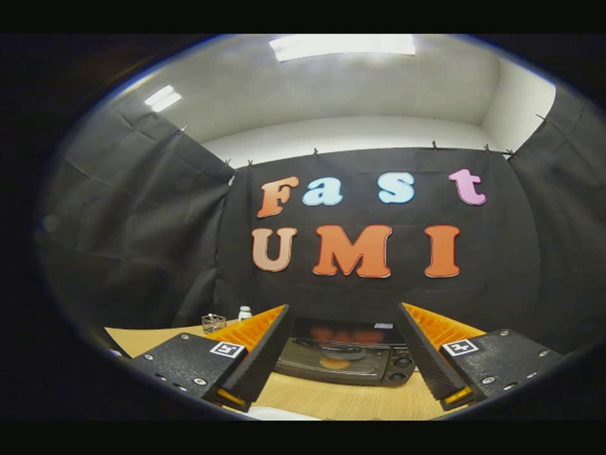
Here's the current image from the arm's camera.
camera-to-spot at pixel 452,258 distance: 28.9 inches
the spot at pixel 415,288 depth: 30.2 inches
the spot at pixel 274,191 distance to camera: 49.6 inches
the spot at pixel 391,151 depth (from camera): 41.0 inches
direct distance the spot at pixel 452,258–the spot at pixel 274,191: 42.3 inches
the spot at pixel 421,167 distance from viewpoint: 36.8 inches
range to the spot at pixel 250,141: 100.0 inches
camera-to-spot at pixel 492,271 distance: 24.5 inches
